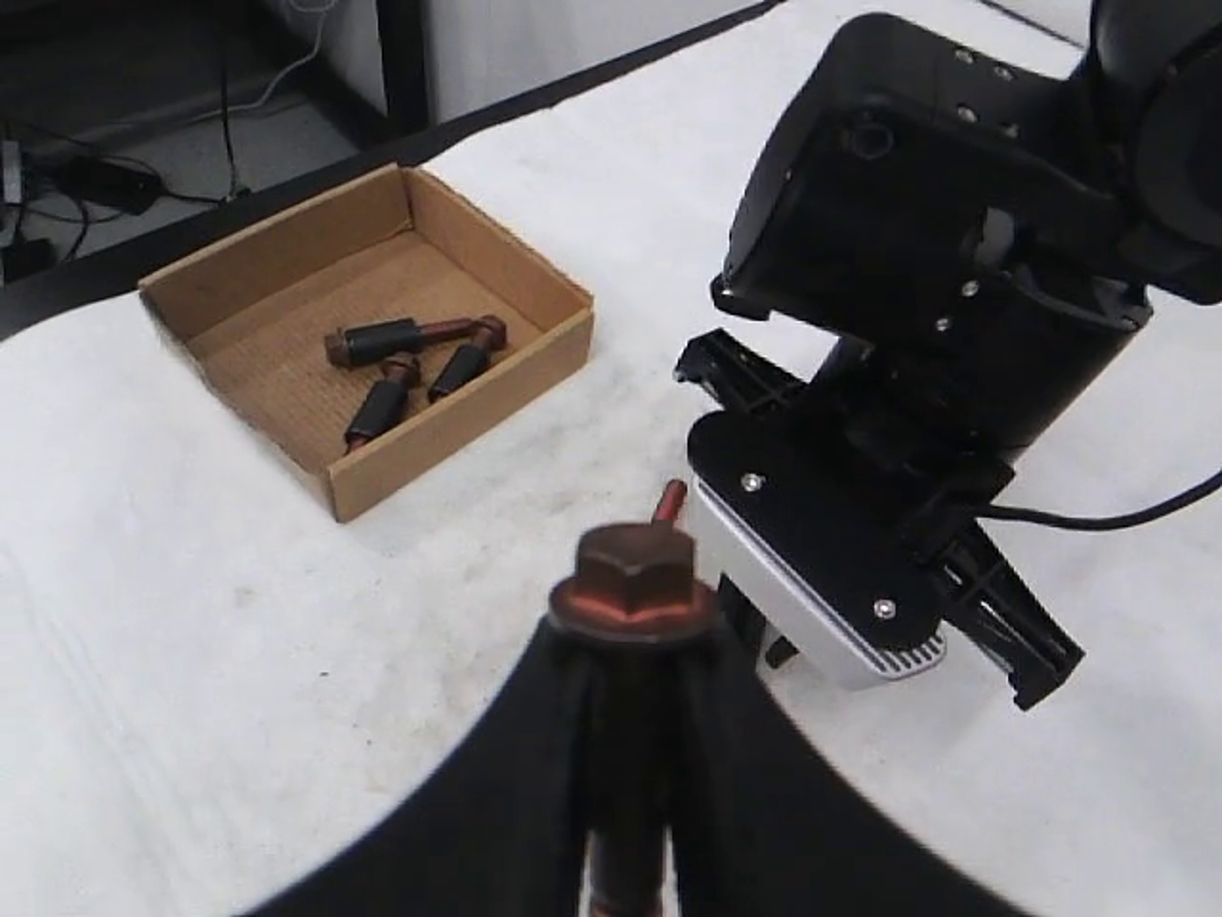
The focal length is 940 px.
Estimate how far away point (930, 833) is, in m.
0.347
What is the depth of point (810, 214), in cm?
21.2
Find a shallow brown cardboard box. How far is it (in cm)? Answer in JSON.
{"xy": [388, 247], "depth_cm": 53.1}
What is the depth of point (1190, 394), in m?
0.504
